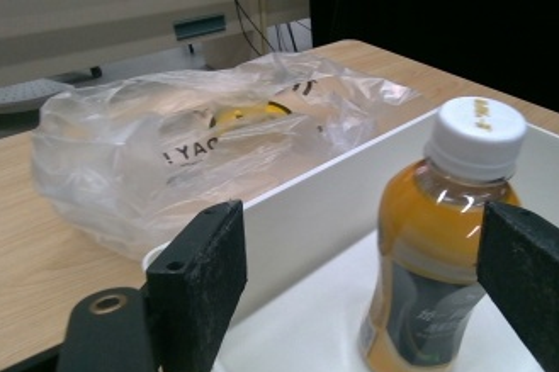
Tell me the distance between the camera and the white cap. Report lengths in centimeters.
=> 12.8 cm
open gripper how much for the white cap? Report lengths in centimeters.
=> 3.1 cm
